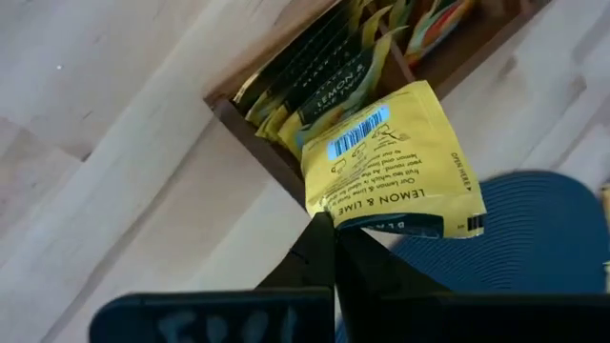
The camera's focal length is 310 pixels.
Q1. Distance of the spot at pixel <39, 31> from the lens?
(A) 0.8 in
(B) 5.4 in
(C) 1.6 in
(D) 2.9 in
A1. (B) 5.4 in

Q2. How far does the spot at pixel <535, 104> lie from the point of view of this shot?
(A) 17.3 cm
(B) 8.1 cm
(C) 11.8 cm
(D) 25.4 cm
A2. (D) 25.4 cm

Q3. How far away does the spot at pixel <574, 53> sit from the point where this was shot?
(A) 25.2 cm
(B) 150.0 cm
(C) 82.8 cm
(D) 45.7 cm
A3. (A) 25.2 cm

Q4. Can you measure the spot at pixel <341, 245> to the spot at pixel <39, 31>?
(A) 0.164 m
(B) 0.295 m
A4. (A) 0.164 m

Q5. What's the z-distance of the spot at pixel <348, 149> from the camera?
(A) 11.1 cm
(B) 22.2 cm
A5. (A) 11.1 cm

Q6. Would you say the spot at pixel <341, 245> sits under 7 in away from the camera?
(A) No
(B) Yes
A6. (B) Yes

